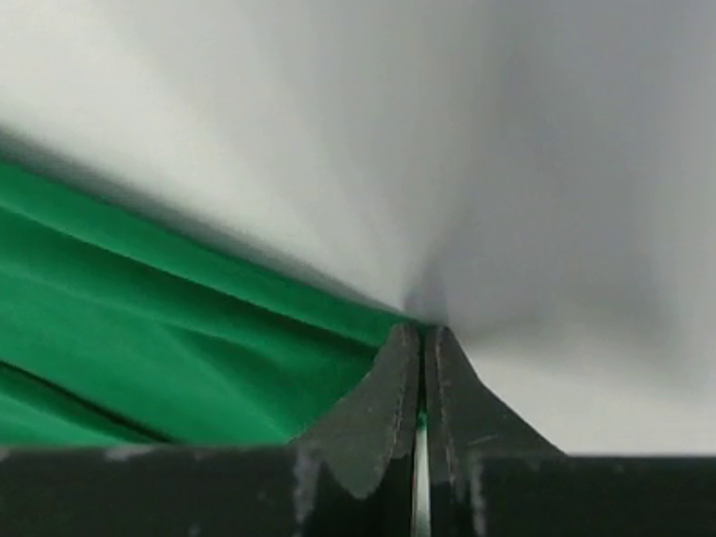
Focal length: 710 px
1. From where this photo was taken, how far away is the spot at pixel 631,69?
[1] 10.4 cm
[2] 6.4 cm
1
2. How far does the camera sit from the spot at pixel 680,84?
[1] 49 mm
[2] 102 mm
2
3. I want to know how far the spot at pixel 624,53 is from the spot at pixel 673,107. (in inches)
0.5 in
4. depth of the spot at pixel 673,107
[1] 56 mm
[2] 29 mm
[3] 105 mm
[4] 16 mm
3
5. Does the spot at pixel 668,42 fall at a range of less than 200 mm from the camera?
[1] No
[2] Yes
2
